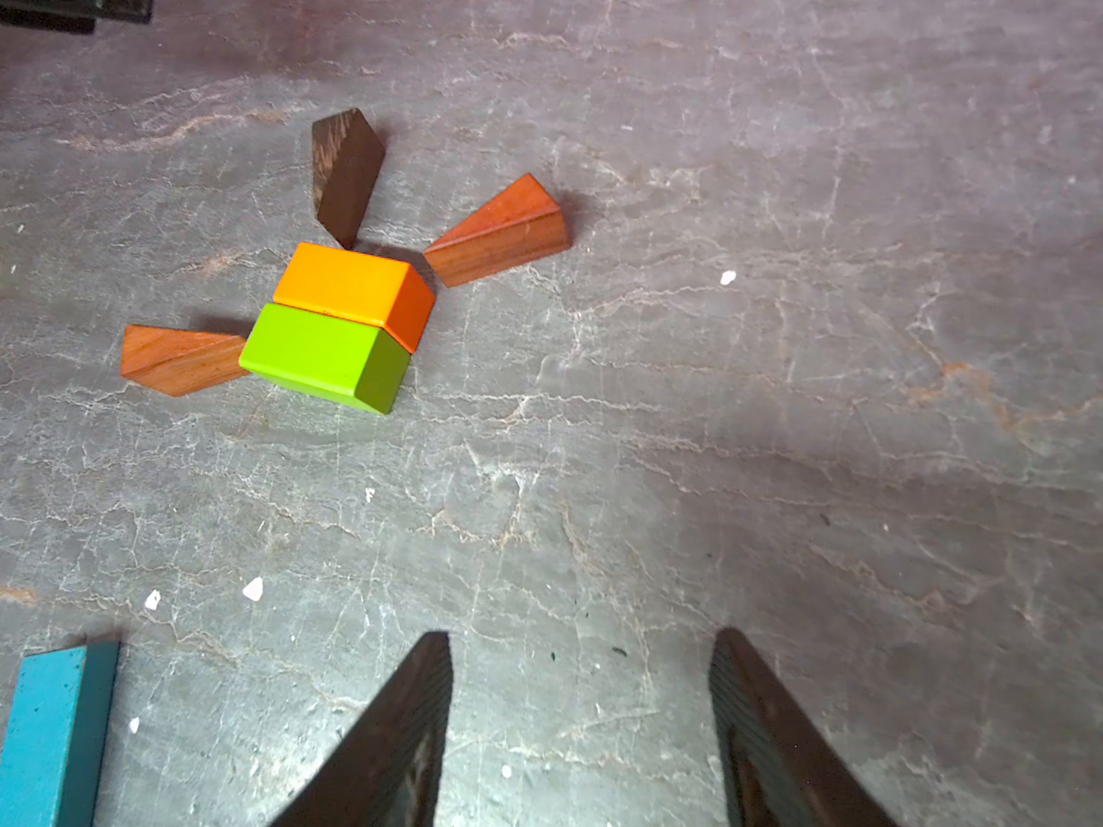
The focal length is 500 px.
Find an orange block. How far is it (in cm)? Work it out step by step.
Location: (350, 286)
Edges: (290, 263), (429, 315)
Span in the image = √((429 - 290)² + (315 - 263)²) = 148 px
True span ≈ 6.5 cm
Depth = focal length · true span / span in the image = 500 · 6.5 / 148 = 22.0 cm
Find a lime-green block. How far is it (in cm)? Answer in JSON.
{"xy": [324, 356], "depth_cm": 21.3}
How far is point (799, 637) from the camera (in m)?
0.177
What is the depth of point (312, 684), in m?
0.197
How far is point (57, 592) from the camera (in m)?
0.227
